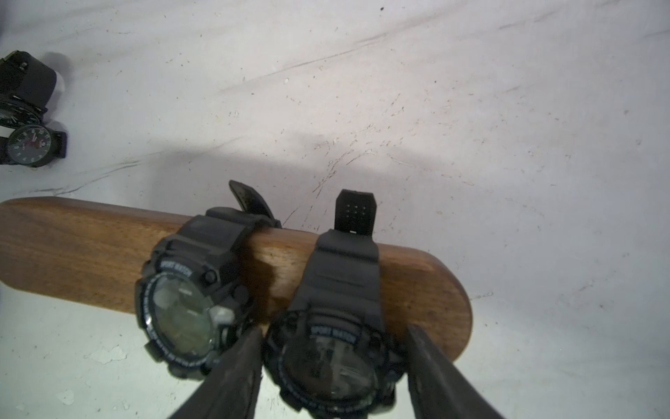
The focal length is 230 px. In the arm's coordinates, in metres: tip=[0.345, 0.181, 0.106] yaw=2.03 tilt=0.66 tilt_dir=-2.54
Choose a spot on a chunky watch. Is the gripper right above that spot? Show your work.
Chunky watch: at (327, 358)
Where the gripper would land: (332, 338)
Gap right in the picture ~ 0.000 m
Gap up in the picture ~ -0.003 m
Picture right, in the arm's axes = (cos(yaw), sin(yaw)) = (cos(2.03), sin(2.03)) = (-0.443, 0.896)
Picture up, in the arm's axes = (-sin(yaw), cos(yaw)) = (-0.896, -0.443)
Move = gap right * picture right + gap up * picture up = 0.000 * (-0.443, 0.896) + (-0.003) * (-0.896, -0.443) = (0.003, 0.001) m
New position = tip + move = (0.345, 0.181) + (0.003, 0.001) = (0.348, 0.182) m
Distance to move = sqrt(0.003**2 + 0.001**2) = 0.003 m
Lined up (within 0.02 m)? 0.003 < 0.02, so yes
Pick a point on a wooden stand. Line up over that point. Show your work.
Wooden stand: at (91, 247)
Where the gripper would land: (332, 338)
Gap right in the picture ~ -0.125 m
Gap up in the picture ~ 0.034 m
Picture right, in the arm's axes = (cos(yaw), sin(yaw)) = (cos(2.03), sin(2.03)) = (-0.443, 0.896)
Picture up, in the arm's axes = (-sin(yaw), cos(yaw)) = (-0.896, -0.443)
Move = gap right * picture right + gap up * picture up = -0.125 * (-0.443, 0.896) + 0.034 * (-0.896, -0.443) = (0.025, -0.127) m
New position = tip + move = (0.345, 0.181) + (0.025, -0.127) = (0.370, 0.054) m
Distance to move = sqrt(0.025**2 + (-0.127)**2) = 0.129 m
Lined up before the move (within 0.02 m)? 0.129 >= 0.02, so no
